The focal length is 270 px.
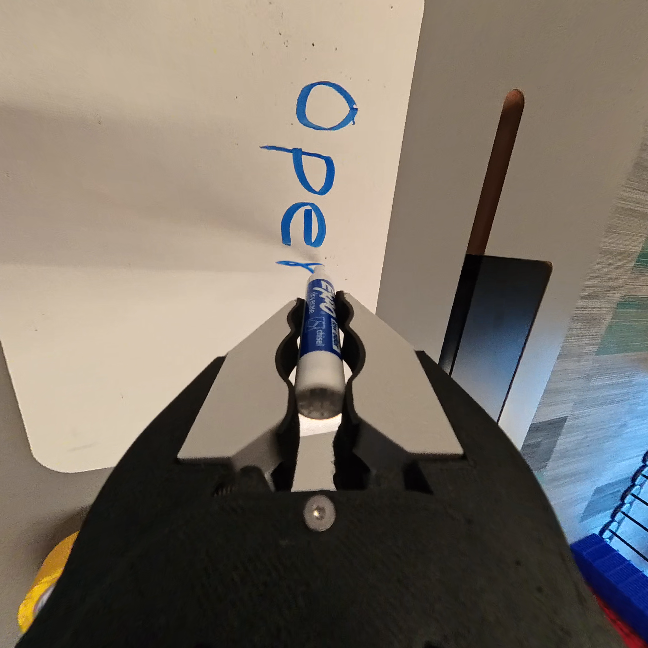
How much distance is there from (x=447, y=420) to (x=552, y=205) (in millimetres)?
281

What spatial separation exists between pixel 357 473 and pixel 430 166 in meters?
0.271

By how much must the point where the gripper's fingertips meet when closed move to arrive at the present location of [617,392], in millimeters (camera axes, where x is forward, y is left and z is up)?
(1851, -2163, -515)

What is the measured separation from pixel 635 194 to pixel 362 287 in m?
2.042

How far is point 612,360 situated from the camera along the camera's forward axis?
1.838 metres

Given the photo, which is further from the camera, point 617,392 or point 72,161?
point 617,392

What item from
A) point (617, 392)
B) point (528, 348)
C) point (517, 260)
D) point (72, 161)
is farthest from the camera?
point (617, 392)

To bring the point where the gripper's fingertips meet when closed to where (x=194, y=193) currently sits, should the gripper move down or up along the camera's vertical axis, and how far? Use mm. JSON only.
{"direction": "up", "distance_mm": 62}

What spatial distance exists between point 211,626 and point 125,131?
19.3 cm

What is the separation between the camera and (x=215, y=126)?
0.149 meters

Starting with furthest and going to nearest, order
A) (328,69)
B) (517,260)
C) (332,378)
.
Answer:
(517,260), (328,69), (332,378)

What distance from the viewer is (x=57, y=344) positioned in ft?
0.521

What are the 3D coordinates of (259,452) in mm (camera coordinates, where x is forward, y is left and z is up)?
(67, 16, -31)

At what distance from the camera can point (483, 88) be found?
19.2 centimetres

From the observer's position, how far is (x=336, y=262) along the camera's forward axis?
0.198m

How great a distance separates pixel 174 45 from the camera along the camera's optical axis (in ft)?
0.440

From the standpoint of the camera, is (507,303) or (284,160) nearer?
(284,160)

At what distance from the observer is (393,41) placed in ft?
0.537

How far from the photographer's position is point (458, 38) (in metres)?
0.176

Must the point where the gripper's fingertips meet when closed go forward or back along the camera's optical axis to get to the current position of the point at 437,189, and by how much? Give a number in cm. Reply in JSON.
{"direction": "forward", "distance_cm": 5.2}

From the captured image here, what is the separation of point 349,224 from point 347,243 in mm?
13

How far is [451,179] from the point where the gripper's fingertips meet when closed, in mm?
148

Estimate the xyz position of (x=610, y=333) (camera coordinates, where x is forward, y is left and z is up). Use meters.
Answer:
(1.723, -1.813, -0.061)

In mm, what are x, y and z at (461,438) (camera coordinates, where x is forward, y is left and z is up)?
(67, -34, -28)

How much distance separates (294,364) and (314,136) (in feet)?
0.468

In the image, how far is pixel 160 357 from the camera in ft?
0.589

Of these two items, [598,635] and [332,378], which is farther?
[332,378]
